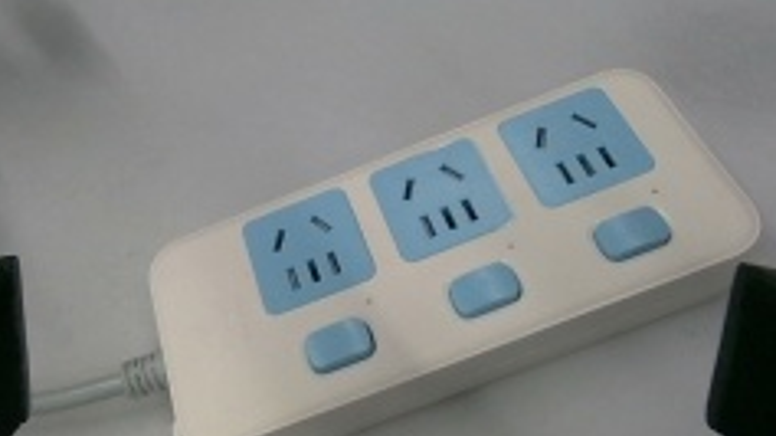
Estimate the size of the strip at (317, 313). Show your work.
True size ≈ 19.5 cm
Edges: (93, 399), (718, 161)
Size in the image = sqrt((718 - 93)^2 + (399 - 161)^2) = 669 px
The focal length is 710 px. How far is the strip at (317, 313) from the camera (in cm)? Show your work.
Depth = focal length * true size / size in the image = 710 * 19.5 / 669 = 20.7 cm
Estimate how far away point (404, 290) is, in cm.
20.0
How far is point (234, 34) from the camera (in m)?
0.314
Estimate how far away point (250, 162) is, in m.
0.276
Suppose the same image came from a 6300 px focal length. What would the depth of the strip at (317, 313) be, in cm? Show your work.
Depth = focal length * true size / size in the image = 6300 * 19.5 / 669 = 183.6 cm
